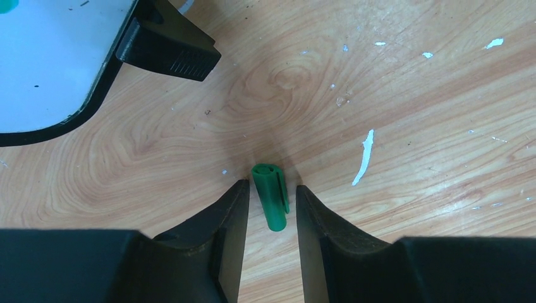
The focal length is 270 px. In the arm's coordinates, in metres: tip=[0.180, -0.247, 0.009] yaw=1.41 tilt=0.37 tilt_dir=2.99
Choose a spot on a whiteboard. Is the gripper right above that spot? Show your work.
Whiteboard: at (58, 33)
Spot straight below the gripper: (271, 188)
Offset right in the image ≈ -0.057 m
Offset up in the image ≈ 0.082 m
Image right, in the arm's axes = (cos(yaw), sin(yaw)) = (cos(1.41), sin(1.41)) = (0.160, 0.987)
Image up, in the arm's axes = (-sin(yaw), cos(yaw)) = (-0.987, 0.160)
Move = offset right × image right + offset up × image up = -0.057 × (0.160, 0.987) + 0.082 × (-0.987, 0.160) = (-0.090, -0.043) m
Target = tip + move = (0.180, -0.247) + (-0.090, -0.043) = (0.090, -0.290) m
Distance to move = √((-0.090)² + (-0.043)²) = 0.100 m
Lined up (within 0.02 m)? 0.100 ≥ 0.02, so no
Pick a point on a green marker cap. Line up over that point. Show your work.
Green marker cap: at (268, 177)
Spot straight below the gripper: (271, 188)
Offset right in the image ≈ -0.001 m
Offset up in the image ≈ 0.013 m
Image right, in the arm's axes = (cos(yaw), sin(yaw)) = (cos(1.41), sin(1.41)) = (0.160, 0.987)
Image up, in the arm's axes = (-sin(yaw), cos(yaw)) = (-0.987, 0.160)
Move = offset right × image right + offset up × image up = -0.001 × (0.160, 0.987) + 0.013 × (-0.987, 0.160) = (-0.013, 0.001) m
Target = tip + move = (0.180, -0.247) + (-0.013, 0.001) = (0.167, -0.246) m
Distance to move = √((-0.013)² + 0.001²) = 0.013 m
Lined up already (within 0.02 m)? 0.013 < 0.02, so yes
